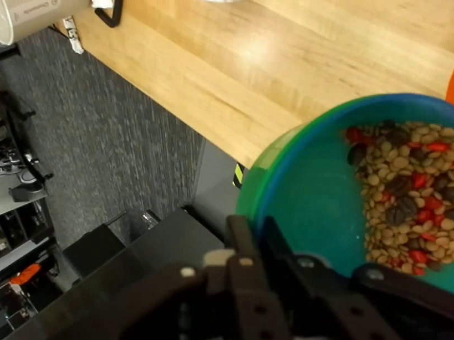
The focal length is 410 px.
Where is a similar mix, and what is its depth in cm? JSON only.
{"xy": [429, 192], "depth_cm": 18.5}
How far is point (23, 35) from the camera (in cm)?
45.7
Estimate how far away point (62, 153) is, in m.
3.473
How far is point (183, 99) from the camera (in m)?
0.470
